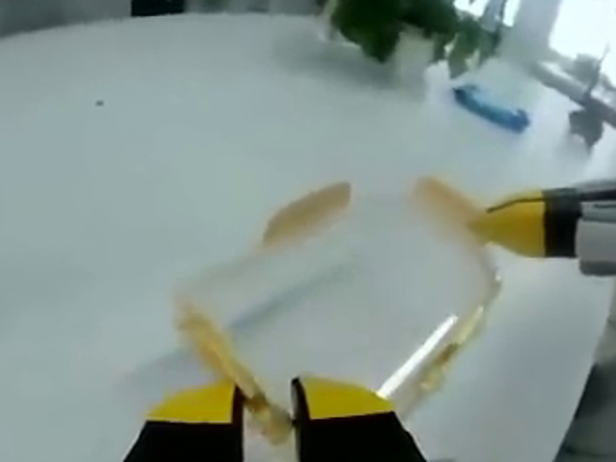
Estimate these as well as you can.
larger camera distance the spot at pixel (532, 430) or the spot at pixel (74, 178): The spot at pixel (74, 178)
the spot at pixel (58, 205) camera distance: 0.277 meters
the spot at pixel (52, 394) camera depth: 0.164 meters
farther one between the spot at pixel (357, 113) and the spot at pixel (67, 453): The spot at pixel (357, 113)
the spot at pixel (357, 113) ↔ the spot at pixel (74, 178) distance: 0.410 meters
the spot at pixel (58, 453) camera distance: 0.141 meters
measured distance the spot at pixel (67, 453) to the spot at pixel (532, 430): 0.290 meters
